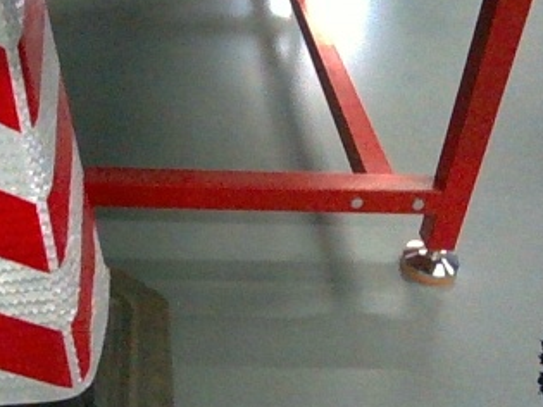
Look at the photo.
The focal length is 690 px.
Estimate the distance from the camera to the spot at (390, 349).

88.8 centimetres.

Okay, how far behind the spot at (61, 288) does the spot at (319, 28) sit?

75.3 centimetres.

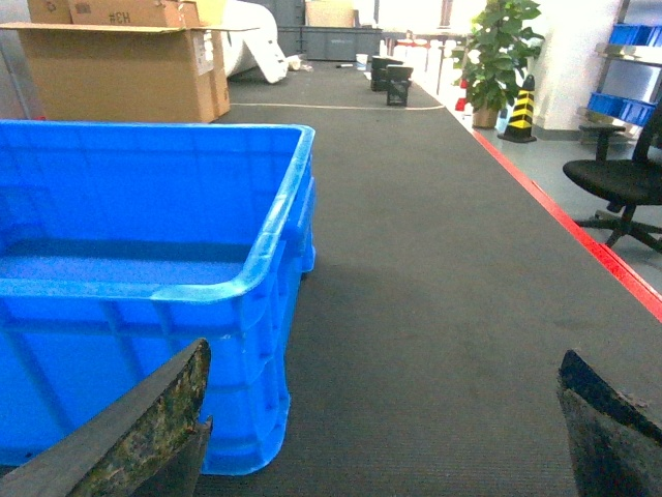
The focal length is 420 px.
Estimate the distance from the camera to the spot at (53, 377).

24.6 centimetres.

